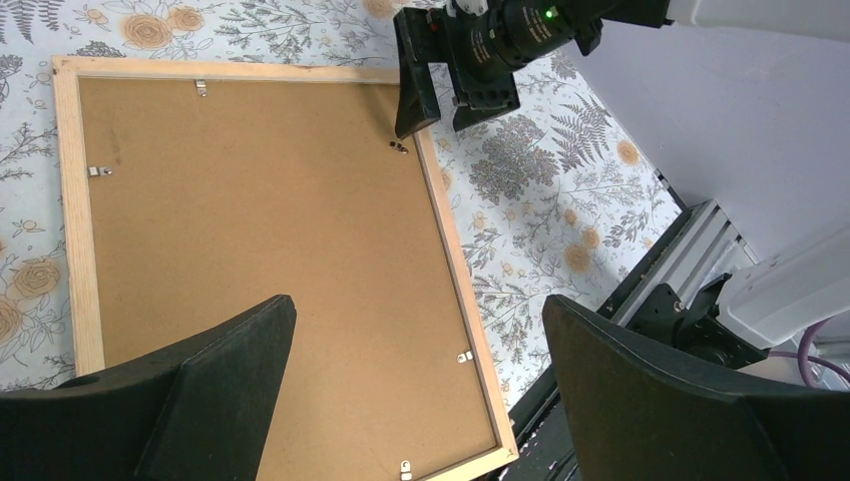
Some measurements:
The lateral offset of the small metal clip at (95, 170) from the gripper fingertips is 0.280 metres to the left.
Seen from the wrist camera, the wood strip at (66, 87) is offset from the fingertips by 0.312 metres to the left.
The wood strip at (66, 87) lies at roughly 0.371 metres from the camera.
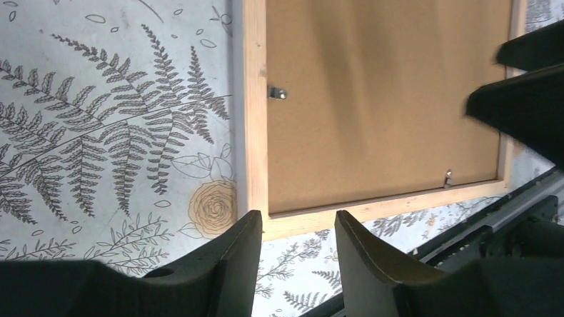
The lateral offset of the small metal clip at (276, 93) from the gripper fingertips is 0.017 metres to the left.
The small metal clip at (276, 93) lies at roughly 0.211 metres from the camera.
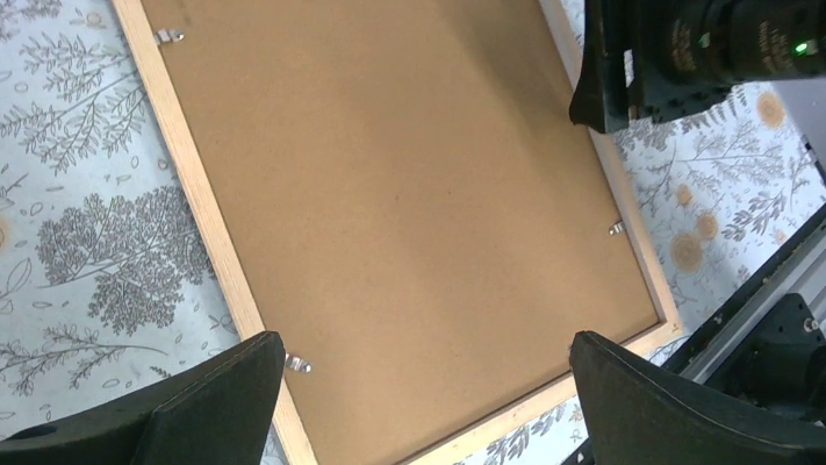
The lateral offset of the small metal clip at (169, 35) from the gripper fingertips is 0.177 metres to the left.
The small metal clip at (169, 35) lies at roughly 0.329 metres from the camera.
